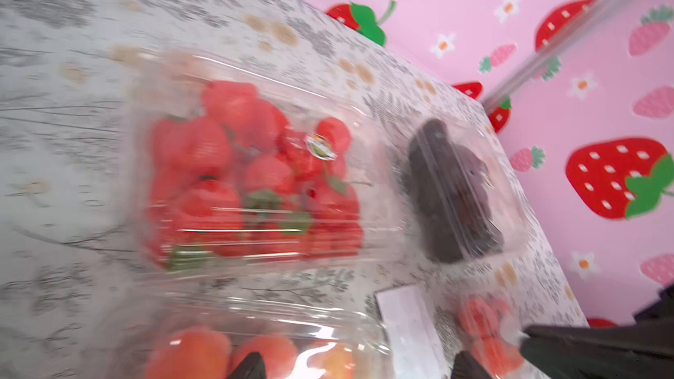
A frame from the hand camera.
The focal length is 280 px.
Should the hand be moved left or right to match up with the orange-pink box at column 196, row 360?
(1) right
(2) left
2
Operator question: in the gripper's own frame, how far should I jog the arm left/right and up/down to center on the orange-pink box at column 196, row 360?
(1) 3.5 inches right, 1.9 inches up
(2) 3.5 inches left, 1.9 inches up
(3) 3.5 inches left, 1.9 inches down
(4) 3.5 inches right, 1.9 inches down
3
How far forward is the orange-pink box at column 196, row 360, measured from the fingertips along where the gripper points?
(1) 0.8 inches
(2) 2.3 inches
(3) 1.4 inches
3
